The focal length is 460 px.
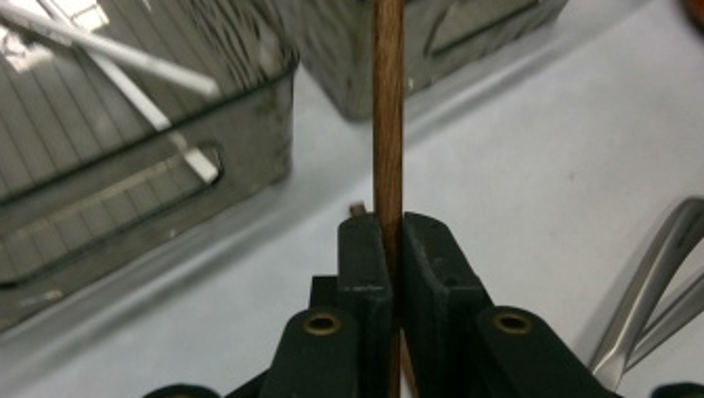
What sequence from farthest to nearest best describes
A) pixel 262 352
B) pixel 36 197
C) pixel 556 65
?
pixel 556 65 → pixel 262 352 → pixel 36 197

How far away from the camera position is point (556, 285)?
0.206m

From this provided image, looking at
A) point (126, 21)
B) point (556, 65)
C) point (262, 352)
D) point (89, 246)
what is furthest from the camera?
point (556, 65)

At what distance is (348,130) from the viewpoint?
0.743ft

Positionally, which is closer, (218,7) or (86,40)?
(218,7)

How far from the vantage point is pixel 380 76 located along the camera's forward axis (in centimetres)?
9.0

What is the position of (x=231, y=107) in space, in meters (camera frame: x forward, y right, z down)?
(0.139, -0.037, -0.028)

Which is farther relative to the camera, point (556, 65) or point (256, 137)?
point (556, 65)

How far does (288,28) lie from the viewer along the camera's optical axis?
0.230m

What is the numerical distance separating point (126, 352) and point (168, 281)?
1.24 inches

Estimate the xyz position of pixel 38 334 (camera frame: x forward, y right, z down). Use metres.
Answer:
(0.175, -0.124, 0.053)

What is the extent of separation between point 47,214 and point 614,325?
21.8cm

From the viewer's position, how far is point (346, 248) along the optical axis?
8.3cm

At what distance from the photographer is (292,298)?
7.51 inches

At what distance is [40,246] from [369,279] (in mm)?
172

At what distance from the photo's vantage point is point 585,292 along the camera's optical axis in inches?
8.11

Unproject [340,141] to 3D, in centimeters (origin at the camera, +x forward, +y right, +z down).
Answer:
(22.4, -0.6, -2.8)

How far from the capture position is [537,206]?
22.1 centimetres

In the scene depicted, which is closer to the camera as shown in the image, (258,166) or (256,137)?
(256,137)

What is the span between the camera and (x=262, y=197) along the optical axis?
20.7 centimetres

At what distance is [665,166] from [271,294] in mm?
212

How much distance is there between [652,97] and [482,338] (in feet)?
0.835

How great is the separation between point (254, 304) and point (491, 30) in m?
0.171
